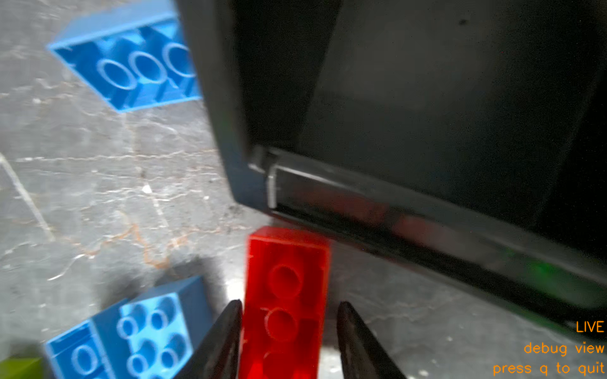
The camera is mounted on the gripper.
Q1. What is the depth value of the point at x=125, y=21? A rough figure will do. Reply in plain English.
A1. The camera is separated from the point at x=125, y=21 by 8cm.

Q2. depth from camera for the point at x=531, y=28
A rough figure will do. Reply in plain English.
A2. From the lens, the point at x=531, y=28 is about 8cm away.

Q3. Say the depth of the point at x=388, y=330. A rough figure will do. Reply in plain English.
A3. The point at x=388, y=330 has a depth from the camera of 10cm.

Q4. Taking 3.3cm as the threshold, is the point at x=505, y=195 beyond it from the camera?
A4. Yes

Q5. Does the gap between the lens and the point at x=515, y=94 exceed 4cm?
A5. Yes

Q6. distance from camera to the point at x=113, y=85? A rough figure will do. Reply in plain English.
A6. From where the picture was taken, the point at x=113, y=85 is about 10cm away.

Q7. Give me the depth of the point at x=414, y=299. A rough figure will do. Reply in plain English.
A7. The depth of the point at x=414, y=299 is 9cm.

